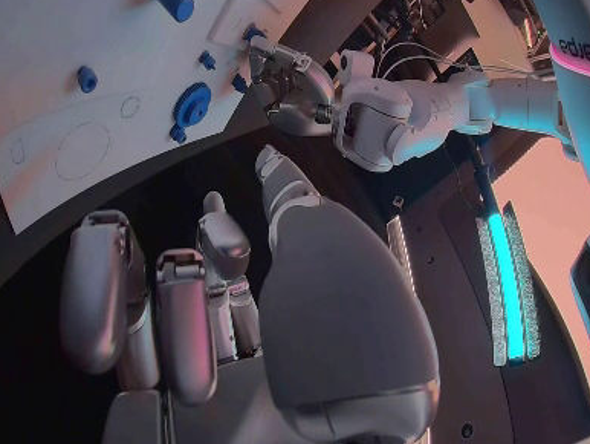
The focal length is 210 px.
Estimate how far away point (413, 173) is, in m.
2.372
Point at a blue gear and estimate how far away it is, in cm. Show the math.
Position in the image: (193, 104)
Edges: (170, 132), (208, 88)
Apparent size = √((208 − 170)² + (132 − 88)²) = 58 px
Physical size ≈ 7.5 cm
Depth = focal length × physical size ÷ apparent size = 210 × 7.5 ÷ 58 = 27.2 cm
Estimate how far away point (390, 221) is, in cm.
254.3
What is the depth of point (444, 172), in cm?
223.3
